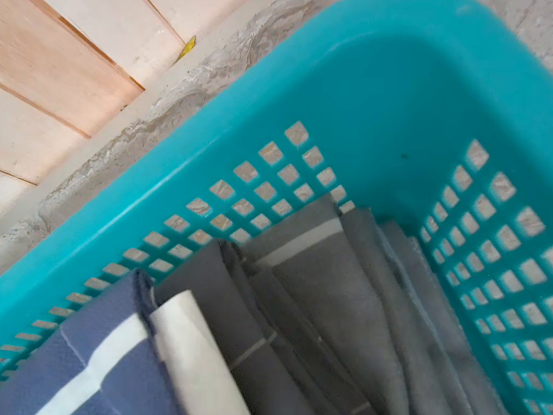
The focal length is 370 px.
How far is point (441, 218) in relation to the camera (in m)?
0.131

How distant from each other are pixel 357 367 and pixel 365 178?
0.211 ft

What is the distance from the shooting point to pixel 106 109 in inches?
12.12

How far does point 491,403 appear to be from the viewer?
118 mm

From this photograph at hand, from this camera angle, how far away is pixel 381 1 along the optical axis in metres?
0.099

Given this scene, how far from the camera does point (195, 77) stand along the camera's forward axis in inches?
10.43

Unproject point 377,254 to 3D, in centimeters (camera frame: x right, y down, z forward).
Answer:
(3.8, 1.7, 13.4)

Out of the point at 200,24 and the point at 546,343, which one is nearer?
the point at 546,343

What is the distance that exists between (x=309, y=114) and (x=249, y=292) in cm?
6.0

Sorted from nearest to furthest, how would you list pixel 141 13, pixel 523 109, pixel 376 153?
pixel 523 109
pixel 376 153
pixel 141 13

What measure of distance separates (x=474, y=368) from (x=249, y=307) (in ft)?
0.279

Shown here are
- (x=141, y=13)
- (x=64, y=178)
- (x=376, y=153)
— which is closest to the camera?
(x=376, y=153)

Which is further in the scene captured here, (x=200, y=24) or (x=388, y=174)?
(x=200, y=24)

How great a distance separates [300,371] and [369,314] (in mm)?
30

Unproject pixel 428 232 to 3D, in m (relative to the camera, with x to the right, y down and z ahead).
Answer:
(0.061, 0.010, 0.145)

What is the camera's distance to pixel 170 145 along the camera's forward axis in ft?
0.391

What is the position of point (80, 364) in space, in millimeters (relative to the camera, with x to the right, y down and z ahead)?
(-66, 49, 122)

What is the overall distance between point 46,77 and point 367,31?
25.4 centimetres

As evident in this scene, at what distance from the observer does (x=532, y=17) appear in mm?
181

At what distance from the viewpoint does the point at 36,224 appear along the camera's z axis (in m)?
0.331

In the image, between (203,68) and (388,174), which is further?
(203,68)

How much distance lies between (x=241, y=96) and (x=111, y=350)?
0.084 meters

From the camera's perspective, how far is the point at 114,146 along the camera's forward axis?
297 mm
